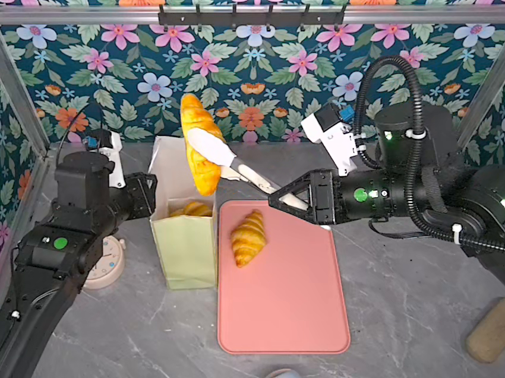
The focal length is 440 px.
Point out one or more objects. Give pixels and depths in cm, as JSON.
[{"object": "striped yellow bread roll", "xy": [193, 208], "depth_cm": 94.9}, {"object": "tan sponge block", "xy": [483, 342], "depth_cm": 86.4}, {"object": "pink round alarm clock", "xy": [106, 273], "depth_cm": 95.1}, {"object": "yellow croissant", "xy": [248, 236], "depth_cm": 98.5}]
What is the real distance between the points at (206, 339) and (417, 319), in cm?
44.6
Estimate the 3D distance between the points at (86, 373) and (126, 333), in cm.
10.5
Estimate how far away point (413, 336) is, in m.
0.893
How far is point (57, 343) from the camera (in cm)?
89.1
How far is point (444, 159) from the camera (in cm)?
42.9
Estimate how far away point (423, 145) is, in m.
0.424
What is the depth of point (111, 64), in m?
1.068
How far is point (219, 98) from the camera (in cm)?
115.5
